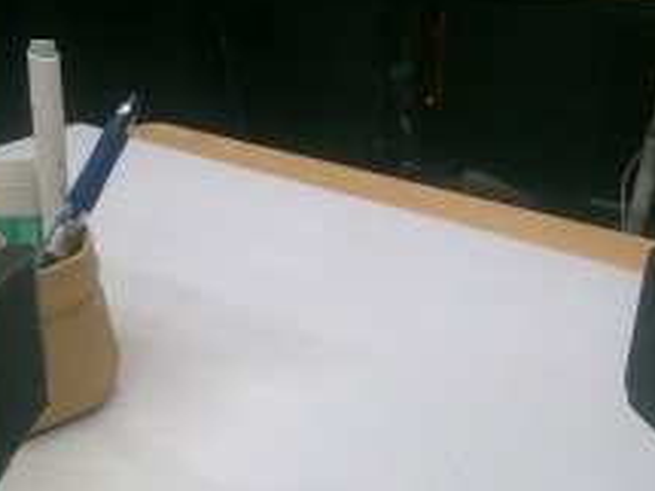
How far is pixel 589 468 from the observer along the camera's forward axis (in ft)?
0.885

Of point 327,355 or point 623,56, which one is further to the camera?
point 623,56

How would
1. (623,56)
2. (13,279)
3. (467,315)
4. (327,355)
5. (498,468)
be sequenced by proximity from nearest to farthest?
(13,279), (498,468), (327,355), (467,315), (623,56)

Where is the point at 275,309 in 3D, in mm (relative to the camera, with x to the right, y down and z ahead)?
(-30, 36, 369)

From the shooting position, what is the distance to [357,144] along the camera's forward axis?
172.9 cm

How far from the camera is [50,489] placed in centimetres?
24.7

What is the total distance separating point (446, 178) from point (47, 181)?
2087 millimetres

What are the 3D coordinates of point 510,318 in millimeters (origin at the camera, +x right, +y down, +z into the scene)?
(96, 39, 366)

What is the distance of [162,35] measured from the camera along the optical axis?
1.493 m

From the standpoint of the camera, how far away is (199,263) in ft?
1.364

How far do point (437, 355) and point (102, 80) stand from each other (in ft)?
4.224

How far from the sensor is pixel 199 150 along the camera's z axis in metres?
0.655

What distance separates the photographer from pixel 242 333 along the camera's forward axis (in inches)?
13.61

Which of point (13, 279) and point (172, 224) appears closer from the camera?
point (13, 279)

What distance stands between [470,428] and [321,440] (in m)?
0.063

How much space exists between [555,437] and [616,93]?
5.369 ft

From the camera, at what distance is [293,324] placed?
355 millimetres

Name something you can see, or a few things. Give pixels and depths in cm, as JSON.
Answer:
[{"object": "holder", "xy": [62, 336], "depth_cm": 25.7}]
